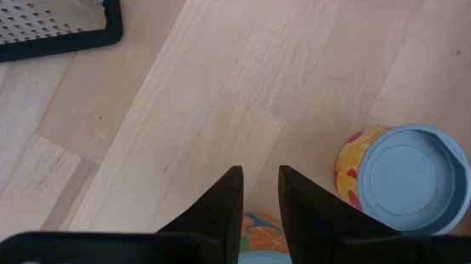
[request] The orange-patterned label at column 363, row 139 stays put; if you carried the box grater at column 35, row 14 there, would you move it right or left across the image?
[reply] Right
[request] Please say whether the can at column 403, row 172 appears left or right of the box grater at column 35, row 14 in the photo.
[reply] Right
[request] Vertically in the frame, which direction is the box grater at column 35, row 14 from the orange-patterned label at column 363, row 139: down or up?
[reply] Up
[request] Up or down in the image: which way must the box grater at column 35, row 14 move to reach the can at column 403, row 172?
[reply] Down
